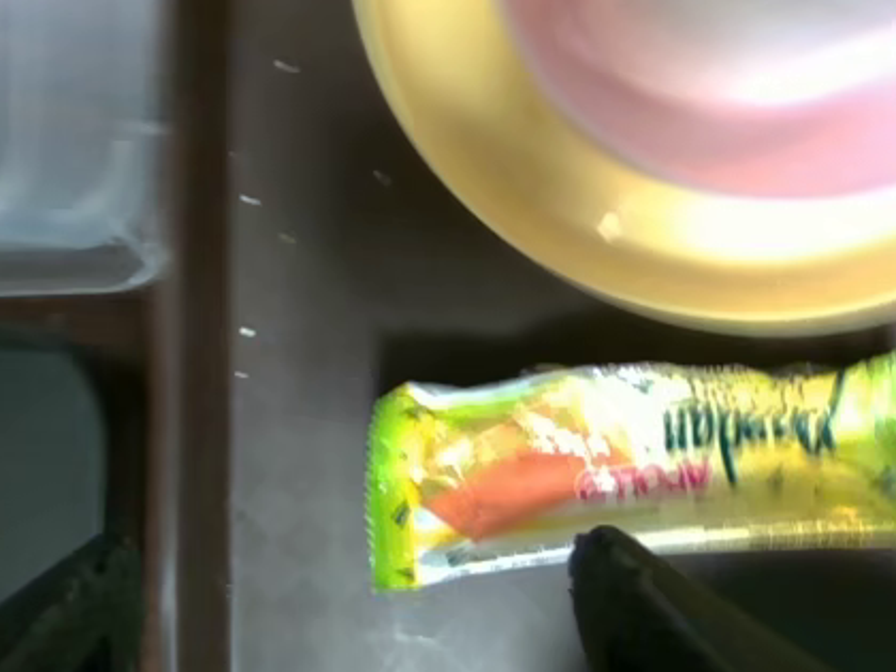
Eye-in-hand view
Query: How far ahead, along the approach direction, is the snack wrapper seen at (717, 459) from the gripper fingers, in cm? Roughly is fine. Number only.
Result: 7
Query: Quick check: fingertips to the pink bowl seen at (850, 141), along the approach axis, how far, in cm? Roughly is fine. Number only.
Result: 9
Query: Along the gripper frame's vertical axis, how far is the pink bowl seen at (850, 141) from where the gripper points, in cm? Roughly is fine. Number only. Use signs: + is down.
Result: -4
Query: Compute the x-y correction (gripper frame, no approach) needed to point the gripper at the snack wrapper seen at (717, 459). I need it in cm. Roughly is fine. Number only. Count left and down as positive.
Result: [-9, 3]
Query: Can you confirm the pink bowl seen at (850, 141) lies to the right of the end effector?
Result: yes
